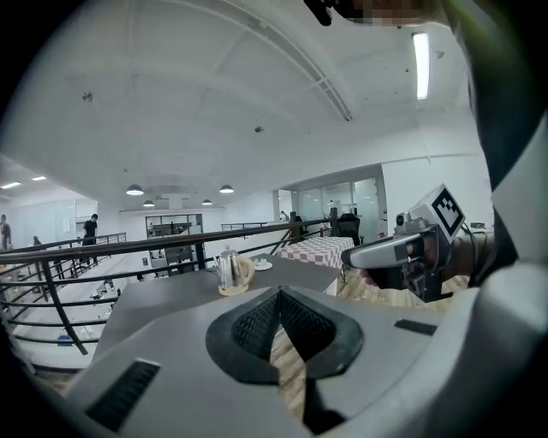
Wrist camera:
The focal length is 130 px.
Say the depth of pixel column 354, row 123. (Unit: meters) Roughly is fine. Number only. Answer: 2.46
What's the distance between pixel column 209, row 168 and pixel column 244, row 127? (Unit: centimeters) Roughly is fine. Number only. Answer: 258
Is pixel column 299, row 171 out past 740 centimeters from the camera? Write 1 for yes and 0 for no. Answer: 0
